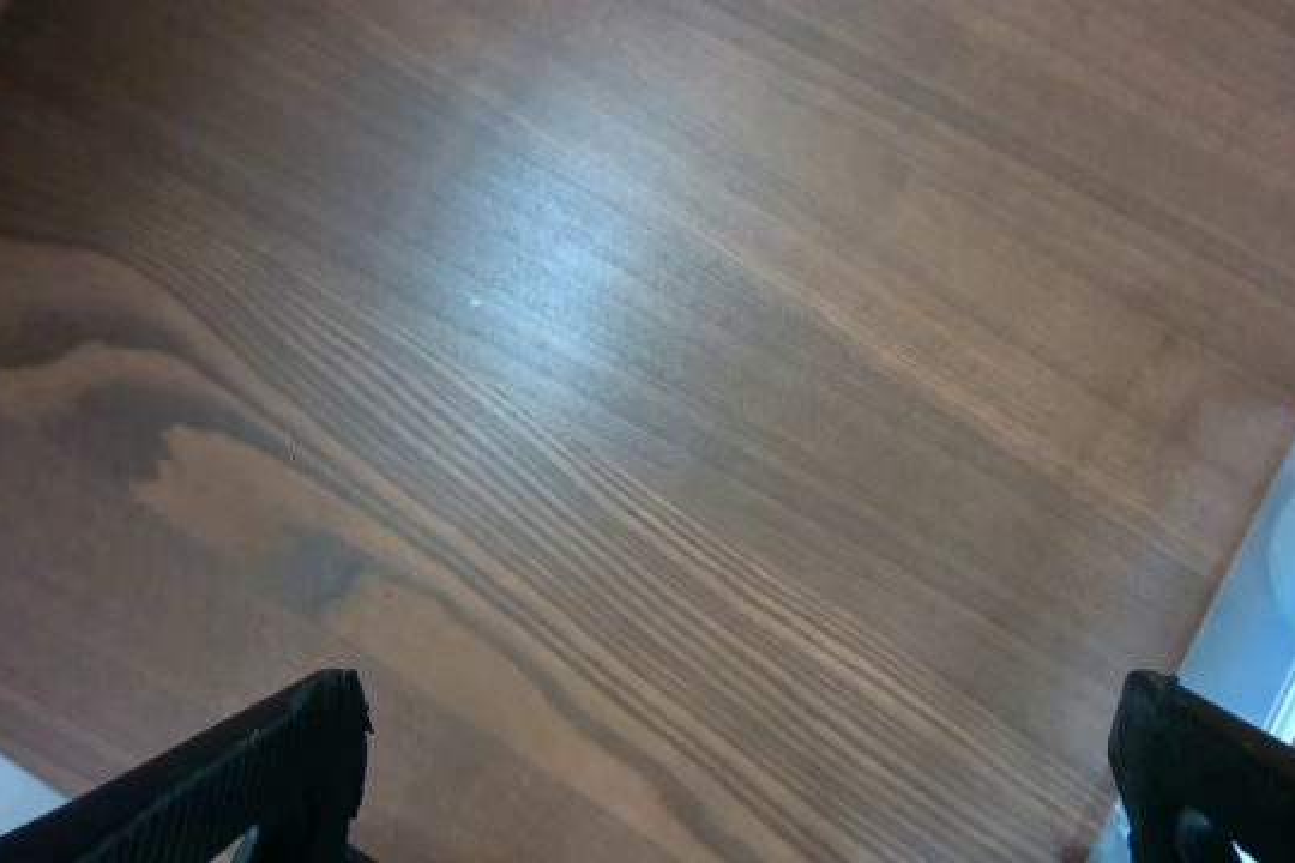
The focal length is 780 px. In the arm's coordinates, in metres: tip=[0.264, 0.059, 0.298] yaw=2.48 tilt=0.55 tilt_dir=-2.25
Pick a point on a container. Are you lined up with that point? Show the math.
Container: at (1262, 650)
Spot straight below the gripper: (737, 551)
Error right in the picture ≈ 0.234 m
Error up in the picture ≈ -0.040 m
Picture right, in the arm's axes = (cos(yaw), sin(yaw)) = (cos(2.48), sin(2.48)) = (-0.789, 0.614)
Picture up, in the arm's axes = (-sin(yaw), cos(yaw)) = (-0.614, -0.789)
Move = error right × picture right + error up × picture up = 0.234 × (-0.789, 0.614) + (-0.040) × (-0.614, -0.789) = (-0.160, 0.175) m
Target = tip + move = (0.264, 0.059) + (-0.160, 0.175) = (0.104, 0.234) m
Length of the move = √((-0.160)² + 0.175²) = 0.237 m
Lined up (within 0.02 m)? 0.237 ≥ 0.02, so no
